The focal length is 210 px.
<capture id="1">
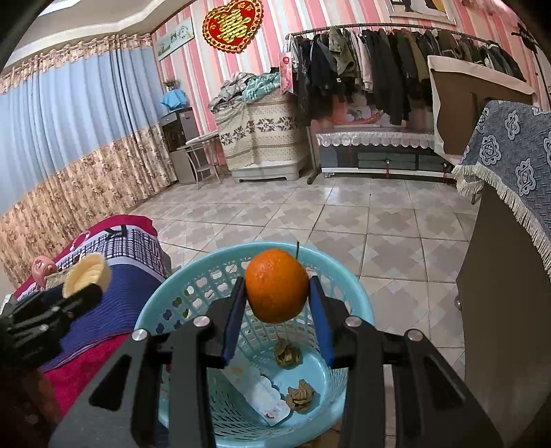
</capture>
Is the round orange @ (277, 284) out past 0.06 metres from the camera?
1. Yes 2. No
1
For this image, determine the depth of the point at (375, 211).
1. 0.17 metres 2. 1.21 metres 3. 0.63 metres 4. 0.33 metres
2
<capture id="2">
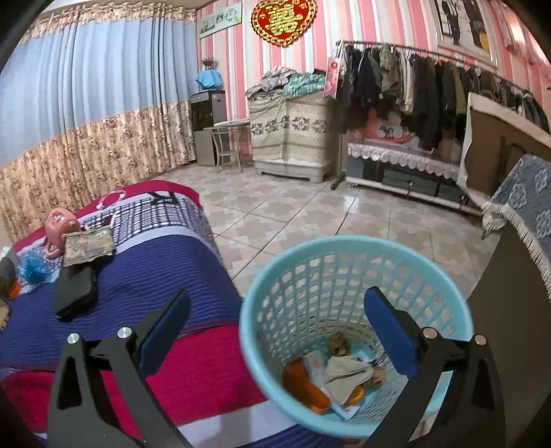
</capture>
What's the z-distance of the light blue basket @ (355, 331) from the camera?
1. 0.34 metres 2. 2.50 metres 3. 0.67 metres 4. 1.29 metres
1
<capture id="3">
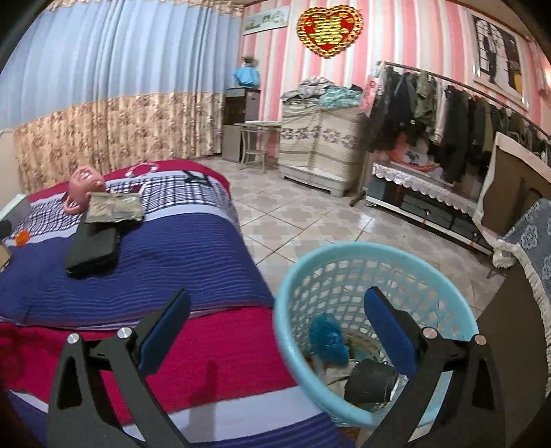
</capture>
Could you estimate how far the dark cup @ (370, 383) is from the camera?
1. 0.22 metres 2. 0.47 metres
1
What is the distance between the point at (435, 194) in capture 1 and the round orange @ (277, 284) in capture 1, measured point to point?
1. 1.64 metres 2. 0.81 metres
1
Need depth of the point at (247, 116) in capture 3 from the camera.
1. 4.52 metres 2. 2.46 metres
2
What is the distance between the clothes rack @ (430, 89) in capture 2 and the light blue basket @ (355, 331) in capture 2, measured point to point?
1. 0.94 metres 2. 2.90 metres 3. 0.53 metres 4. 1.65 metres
4
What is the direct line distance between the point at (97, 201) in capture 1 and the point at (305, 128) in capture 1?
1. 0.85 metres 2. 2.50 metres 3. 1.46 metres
2
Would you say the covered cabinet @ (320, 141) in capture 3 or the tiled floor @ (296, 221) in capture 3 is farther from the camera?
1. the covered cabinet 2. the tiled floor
1
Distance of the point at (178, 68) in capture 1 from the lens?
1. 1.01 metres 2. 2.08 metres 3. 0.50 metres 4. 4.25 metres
2
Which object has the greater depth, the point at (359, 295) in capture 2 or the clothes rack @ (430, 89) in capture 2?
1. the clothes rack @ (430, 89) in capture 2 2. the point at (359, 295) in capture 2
1
